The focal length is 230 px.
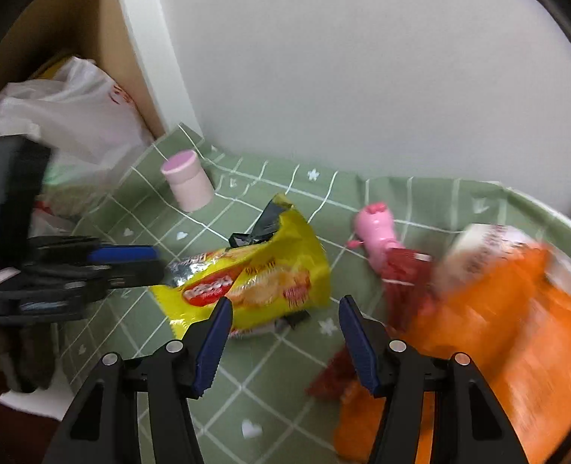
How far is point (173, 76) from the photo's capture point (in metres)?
0.268

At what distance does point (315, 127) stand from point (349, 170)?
0.061m

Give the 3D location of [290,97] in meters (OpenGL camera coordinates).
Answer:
(0.005, 0.148, -0.226)

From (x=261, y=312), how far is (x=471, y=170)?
0.215m

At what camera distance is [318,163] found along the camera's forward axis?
26.9 centimetres

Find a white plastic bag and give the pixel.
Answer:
(67,111)

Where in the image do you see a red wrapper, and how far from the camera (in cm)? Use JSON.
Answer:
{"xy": [402, 273], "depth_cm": 13.5}

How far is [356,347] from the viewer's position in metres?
0.082

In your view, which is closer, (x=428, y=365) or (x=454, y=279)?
(x=428, y=365)

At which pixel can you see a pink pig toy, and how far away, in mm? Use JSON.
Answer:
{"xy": [376, 231], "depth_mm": 185}

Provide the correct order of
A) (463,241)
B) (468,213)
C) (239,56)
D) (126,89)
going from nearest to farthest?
1. (463,241)
2. (468,213)
3. (239,56)
4. (126,89)

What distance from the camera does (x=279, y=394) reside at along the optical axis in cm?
13.6

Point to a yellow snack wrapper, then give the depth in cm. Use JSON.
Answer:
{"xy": [263, 276], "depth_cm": 13.9}

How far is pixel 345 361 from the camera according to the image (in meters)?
0.137

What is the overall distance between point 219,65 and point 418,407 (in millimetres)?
349

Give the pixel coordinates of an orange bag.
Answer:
(492, 329)

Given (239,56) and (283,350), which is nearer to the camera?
(283,350)

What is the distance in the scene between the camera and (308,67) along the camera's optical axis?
187mm

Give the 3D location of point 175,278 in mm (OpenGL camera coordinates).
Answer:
(-72, -29, -138)

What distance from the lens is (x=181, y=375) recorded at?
61 millimetres

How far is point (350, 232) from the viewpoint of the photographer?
0.219 m

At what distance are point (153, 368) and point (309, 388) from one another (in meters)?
0.118
